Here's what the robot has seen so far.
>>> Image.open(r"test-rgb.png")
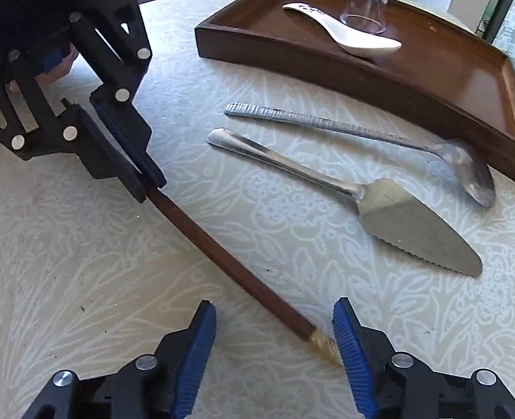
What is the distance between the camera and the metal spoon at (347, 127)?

0.163 meters.

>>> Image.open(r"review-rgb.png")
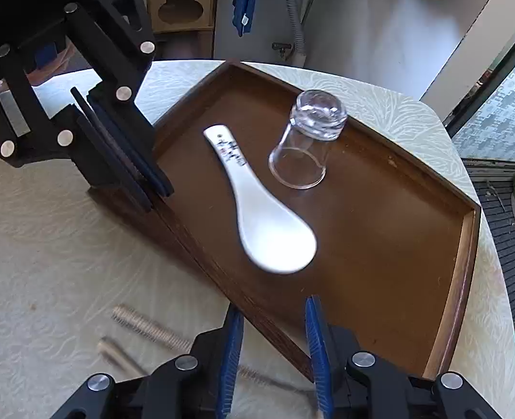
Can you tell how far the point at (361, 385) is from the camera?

0.069 meters.

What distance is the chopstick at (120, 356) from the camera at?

0.157 meters.

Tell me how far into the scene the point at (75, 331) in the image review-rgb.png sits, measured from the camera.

0.159 meters.

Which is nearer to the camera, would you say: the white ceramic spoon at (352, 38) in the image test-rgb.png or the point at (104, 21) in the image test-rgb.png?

The point at (104, 21) in the image test-rgb.png.

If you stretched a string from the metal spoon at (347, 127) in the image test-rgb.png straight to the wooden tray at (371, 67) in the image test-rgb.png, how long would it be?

0.046 meters.

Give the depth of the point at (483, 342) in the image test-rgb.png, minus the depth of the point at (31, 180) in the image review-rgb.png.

-0.094 meters.

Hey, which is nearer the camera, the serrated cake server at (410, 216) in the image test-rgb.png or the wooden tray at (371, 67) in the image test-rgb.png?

The serrated cake server.

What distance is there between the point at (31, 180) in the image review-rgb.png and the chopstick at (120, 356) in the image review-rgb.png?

0.169 meters.

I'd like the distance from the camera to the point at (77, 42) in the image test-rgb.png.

0.114 meters.

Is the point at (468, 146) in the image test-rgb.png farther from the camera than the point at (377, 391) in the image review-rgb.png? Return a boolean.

True

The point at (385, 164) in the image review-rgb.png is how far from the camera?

0.239 meters.

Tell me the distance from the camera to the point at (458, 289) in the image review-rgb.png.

0.183 meters.

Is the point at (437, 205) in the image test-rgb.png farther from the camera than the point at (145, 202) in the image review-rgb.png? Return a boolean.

True

